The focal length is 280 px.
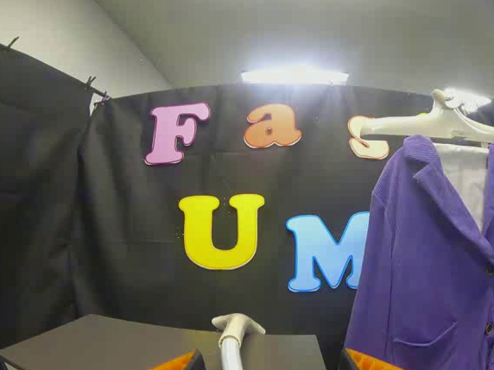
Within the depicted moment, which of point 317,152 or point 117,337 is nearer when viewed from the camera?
point 117,337

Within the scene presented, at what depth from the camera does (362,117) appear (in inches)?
43.87

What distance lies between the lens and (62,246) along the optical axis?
887 mm

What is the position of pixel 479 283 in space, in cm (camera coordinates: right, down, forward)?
(39.4, 16.9, 33.0)

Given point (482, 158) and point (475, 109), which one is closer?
point (482, 158)

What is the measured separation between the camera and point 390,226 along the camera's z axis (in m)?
0.416

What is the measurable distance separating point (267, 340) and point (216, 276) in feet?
1.784

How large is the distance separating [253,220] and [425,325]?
0.749 metres

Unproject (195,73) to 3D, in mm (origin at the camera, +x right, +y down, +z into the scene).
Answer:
(-631, -1567, 3158)

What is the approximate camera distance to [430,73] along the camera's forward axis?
253.3 centimetres

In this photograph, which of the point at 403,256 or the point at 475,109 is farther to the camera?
the point at 475,109

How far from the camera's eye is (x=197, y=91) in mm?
1225

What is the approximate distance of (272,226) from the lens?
100.6cm

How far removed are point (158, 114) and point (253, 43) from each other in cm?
202.3

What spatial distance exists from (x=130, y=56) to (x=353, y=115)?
2.134 meters

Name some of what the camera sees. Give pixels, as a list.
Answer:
- hanger [441, 124]

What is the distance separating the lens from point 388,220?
0.421 meters

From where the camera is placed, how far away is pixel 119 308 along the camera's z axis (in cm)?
89.5
